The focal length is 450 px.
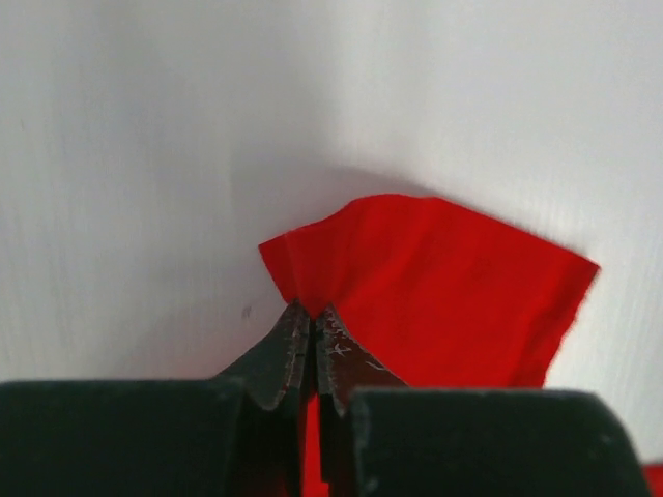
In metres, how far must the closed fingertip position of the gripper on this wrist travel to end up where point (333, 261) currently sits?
0.018

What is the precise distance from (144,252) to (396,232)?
0.281ft

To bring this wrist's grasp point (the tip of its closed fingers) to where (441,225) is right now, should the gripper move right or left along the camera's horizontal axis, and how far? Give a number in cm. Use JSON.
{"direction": "right", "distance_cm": 4.4}

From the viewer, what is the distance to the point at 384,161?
0.147 metres

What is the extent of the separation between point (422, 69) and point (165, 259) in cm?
10.5

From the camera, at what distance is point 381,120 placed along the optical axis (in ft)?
0.471

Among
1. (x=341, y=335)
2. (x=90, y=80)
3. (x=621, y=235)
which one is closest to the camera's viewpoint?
(x=341, y=335)

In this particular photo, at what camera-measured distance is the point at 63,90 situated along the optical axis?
0.133 meters

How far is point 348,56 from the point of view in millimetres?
138

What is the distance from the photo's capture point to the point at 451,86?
0.469 ft

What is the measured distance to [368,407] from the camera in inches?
1.32

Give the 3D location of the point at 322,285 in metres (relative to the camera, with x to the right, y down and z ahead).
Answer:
(-0.003, 0.013, 0.152)

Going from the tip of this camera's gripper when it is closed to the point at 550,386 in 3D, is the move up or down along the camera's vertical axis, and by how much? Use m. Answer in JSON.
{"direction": "down", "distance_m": 0.035}

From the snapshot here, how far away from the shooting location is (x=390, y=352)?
6.45 inches

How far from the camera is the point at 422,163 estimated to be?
0.149 meters

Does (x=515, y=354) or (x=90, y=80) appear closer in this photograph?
(x=90, y=80)

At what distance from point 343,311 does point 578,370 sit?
0.100 metres

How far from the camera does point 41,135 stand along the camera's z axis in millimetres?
136

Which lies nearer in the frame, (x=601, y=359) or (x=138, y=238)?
(x=138, y=238)

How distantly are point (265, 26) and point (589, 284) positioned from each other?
14.2cm

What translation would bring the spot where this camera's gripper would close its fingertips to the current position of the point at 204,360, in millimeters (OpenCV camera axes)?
(-40, 21, 14)

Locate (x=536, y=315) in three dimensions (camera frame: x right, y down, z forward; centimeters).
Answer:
(7.5, 2.5, 16.5)

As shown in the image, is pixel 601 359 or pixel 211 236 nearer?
pixel 211 236

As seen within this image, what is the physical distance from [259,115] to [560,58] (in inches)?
3.85

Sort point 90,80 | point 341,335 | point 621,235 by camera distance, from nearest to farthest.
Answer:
point 341,335
point 90,80
point 621,235

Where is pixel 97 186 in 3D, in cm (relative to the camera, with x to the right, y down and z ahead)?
(-7.6, -2.0, 14.2)
